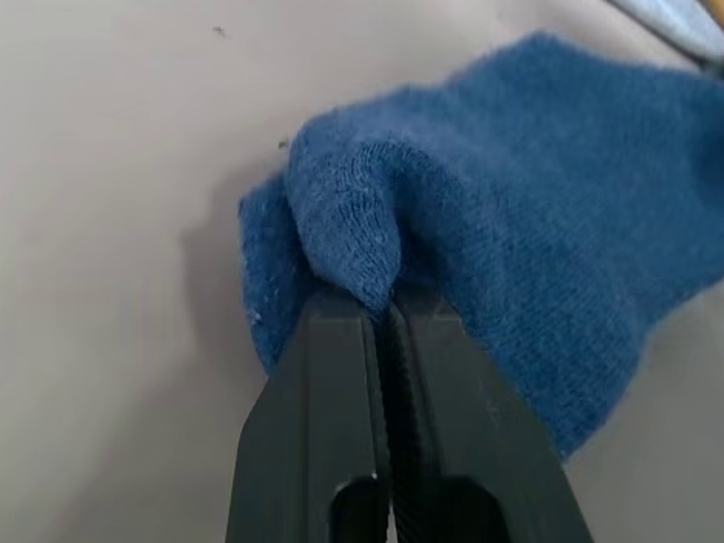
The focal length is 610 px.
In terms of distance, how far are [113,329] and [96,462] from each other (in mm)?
20

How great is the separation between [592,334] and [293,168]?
0.06 meters

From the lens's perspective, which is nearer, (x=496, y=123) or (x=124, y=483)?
(x=124, y=483)

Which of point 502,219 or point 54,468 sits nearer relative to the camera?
point 54,468

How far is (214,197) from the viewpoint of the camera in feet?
0.36

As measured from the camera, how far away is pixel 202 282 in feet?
0.33

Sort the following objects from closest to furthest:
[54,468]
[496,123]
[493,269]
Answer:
1. [54,468]
2. [493,269]
3. [496,123]

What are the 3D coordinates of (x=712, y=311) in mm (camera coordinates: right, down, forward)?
(92, 10, 166)

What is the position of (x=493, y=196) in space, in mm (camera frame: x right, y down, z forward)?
(24, -14, 114)

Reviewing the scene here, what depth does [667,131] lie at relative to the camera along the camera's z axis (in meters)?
0.17

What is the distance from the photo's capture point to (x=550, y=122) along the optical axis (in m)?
0.16

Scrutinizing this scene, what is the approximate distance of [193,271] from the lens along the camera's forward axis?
10.1 cm

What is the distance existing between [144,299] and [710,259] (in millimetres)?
138

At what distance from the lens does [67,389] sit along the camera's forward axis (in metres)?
0.08

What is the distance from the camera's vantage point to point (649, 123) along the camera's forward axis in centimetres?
16.5

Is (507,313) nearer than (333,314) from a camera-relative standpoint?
No

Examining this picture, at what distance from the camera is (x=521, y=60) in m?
0.17

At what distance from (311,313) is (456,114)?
0.08 meters

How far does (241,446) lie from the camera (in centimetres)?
6.2

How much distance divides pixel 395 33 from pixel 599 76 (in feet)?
0.19

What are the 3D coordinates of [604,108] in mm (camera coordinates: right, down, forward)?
(64, -44, 165)

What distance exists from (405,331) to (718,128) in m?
0.14

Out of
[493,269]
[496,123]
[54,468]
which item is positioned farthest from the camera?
[496,123]
